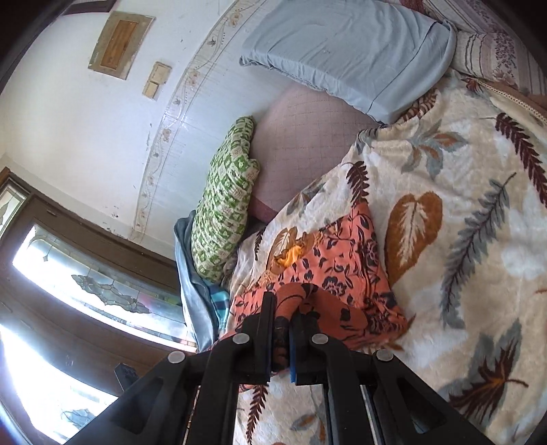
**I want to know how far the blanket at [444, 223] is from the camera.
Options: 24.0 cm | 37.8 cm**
24.0 cm

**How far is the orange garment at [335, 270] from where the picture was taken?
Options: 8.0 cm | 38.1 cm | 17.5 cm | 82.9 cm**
38.1 cm

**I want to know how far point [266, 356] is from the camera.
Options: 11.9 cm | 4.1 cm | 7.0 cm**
7.0 cm

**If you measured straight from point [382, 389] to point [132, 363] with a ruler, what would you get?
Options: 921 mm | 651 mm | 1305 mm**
1305 mm

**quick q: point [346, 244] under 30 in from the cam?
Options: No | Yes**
Yes

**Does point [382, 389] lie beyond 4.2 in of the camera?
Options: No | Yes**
No

